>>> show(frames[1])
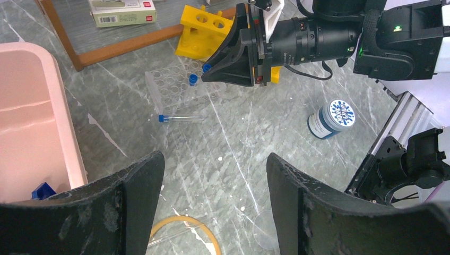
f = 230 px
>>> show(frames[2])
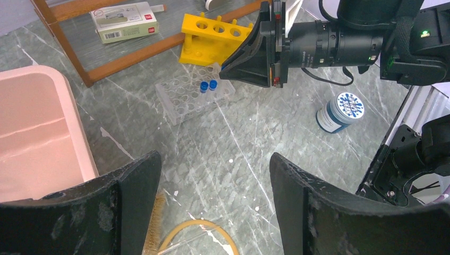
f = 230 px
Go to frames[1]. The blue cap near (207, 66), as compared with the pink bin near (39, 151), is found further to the right in the image.
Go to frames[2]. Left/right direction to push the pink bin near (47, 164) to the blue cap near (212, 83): right.
